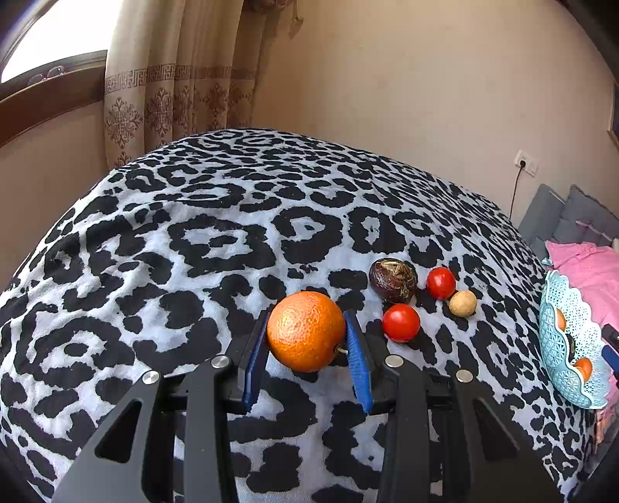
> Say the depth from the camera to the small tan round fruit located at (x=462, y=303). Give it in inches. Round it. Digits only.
7
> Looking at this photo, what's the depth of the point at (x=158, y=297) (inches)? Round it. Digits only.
6
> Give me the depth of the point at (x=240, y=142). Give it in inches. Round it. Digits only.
15
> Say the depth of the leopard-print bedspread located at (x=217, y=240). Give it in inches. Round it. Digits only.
8
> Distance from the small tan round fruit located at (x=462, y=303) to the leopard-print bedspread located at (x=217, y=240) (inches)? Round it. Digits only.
9
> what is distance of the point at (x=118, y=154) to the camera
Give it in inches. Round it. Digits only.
18
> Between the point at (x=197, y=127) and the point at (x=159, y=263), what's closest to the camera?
point at (x=159, y=263)
